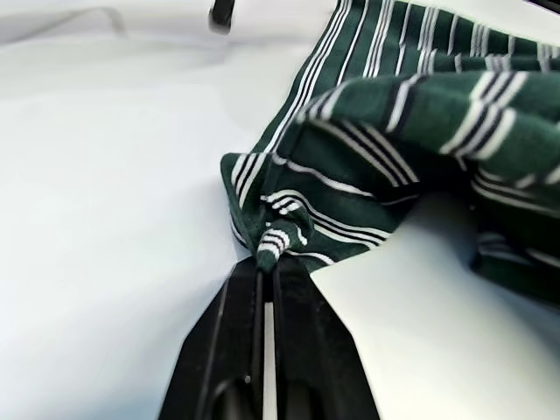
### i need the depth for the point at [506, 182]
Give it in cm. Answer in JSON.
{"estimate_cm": 10}

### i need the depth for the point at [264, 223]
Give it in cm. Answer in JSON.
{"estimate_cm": 10}

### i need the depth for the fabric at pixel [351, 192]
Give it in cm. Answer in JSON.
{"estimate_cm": 10}

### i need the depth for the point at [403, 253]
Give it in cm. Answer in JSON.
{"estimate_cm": 12}

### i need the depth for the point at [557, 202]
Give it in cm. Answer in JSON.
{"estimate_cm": 9}

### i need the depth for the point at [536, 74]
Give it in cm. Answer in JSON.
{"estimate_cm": 9}

